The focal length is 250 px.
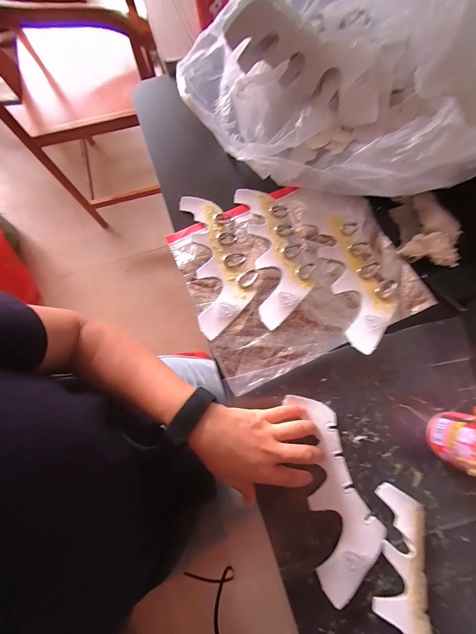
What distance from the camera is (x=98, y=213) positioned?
112.8 centimetres

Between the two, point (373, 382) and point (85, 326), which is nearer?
point (85, 326)

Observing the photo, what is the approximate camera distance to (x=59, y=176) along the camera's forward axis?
0.907 m

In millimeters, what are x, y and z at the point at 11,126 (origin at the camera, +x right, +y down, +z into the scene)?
(-635, -535, 707)

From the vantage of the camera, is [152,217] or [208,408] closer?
[208,408]

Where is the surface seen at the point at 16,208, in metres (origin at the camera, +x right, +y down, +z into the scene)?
(-1.090, -0.533, 1.243)

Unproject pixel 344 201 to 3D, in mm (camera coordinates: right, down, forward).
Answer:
(159, -172, 374)

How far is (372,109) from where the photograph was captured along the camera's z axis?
0.325 metres

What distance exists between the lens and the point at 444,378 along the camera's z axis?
1.087 feet

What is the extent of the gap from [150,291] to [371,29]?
104.3 centimetres

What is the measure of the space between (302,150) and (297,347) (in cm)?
28.1

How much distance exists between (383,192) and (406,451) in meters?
0.334

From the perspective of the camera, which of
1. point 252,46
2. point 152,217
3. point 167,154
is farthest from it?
point 152,217

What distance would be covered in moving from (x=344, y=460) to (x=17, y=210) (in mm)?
1692

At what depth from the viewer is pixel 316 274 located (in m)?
0.360

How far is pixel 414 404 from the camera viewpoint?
0.323 metres

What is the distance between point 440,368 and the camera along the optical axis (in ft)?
1.092

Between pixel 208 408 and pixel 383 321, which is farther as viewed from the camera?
pixel 383 321

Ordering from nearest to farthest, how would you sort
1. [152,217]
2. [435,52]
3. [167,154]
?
[435,52]
[167,154]
[152,217]

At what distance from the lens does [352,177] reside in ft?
1.075

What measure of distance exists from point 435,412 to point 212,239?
378 mm

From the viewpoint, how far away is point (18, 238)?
1164mm

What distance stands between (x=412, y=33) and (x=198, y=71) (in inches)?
10.52
